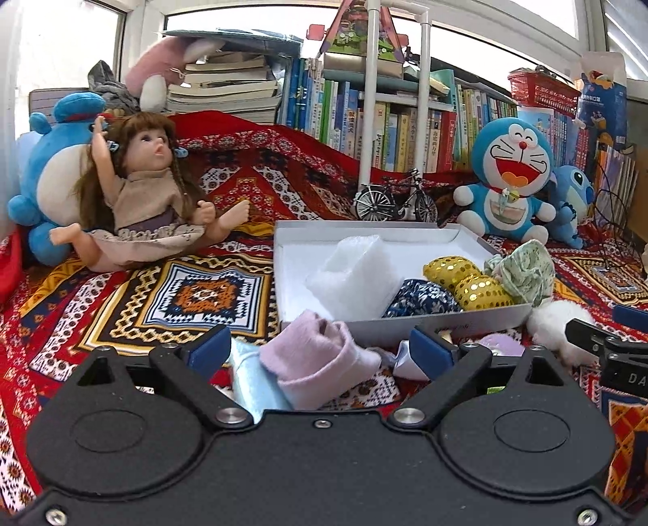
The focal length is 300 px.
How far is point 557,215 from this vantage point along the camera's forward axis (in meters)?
0.504

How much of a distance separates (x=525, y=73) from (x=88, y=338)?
0.980 metres

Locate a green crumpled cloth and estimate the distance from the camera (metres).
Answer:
(527, 271), 0.261 metres

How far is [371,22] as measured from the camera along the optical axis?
1.424 feet

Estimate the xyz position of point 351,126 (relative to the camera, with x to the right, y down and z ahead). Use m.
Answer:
(0.055, -0.243, 0.530)

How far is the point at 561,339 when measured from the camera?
0.214 metres

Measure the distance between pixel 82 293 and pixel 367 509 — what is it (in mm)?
350

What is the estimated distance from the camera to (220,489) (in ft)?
0.124

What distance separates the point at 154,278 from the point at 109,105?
0.382 meters

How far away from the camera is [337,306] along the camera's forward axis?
22.7cm

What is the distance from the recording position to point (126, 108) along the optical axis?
0.436m

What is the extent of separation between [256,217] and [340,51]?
38.4 centimetres

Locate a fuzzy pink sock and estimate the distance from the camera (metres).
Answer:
(320, 364), 0.177 metres

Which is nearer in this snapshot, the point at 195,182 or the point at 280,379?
the point at 280,379

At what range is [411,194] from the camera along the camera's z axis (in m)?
0.545

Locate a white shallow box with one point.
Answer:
(442, 324)

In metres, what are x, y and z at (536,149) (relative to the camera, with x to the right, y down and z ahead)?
(0.383, -0.189, 0.416)

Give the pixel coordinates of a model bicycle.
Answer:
(395, 198)

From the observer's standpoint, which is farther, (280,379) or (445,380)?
(280,379)

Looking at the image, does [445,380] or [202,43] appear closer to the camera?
[445,380]

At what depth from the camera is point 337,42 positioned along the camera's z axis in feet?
1.674

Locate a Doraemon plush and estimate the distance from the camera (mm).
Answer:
(510, 178), 453 mm

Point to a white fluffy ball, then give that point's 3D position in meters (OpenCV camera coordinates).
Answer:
[560,326], at (0.231, 0.069, 0.220)
